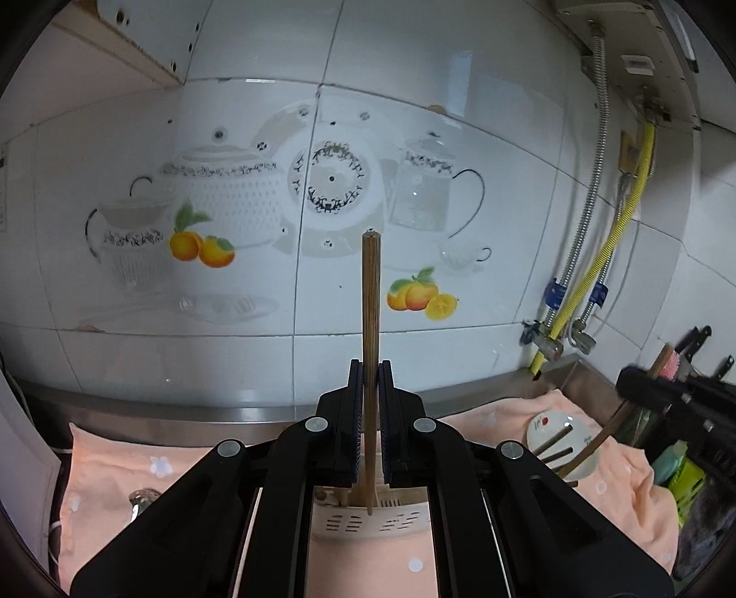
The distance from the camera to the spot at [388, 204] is 0.26 m.
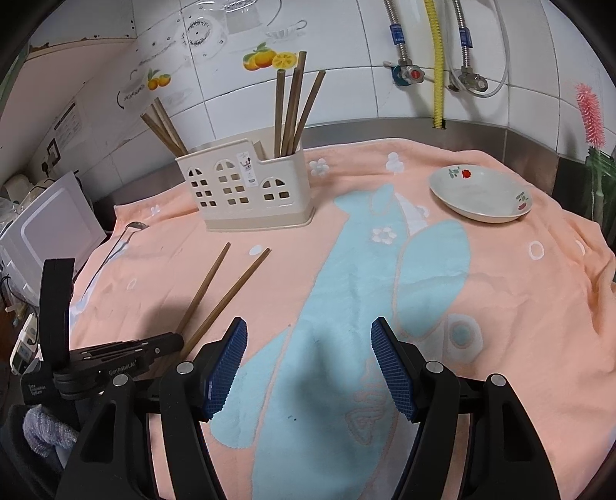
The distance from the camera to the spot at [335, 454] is 0.13 m.
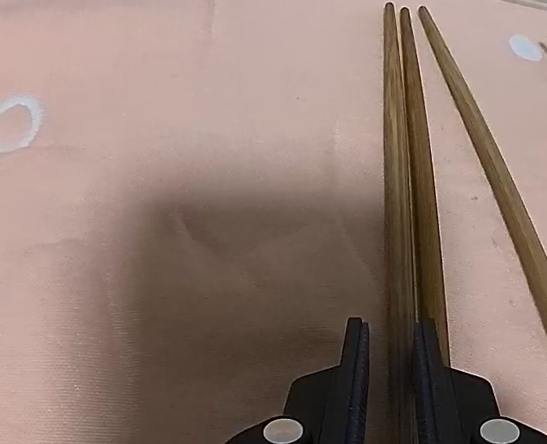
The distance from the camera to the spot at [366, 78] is 0.19 m.
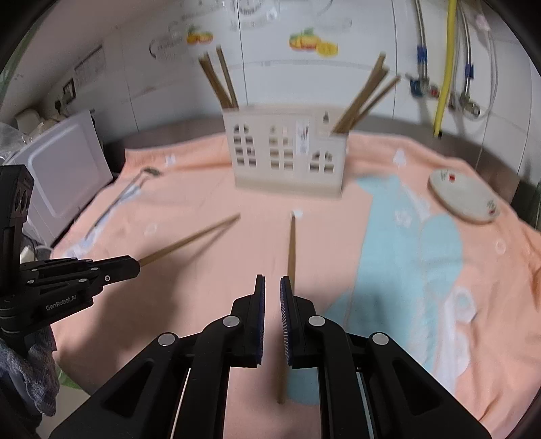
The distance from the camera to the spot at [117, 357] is 0.15 m.
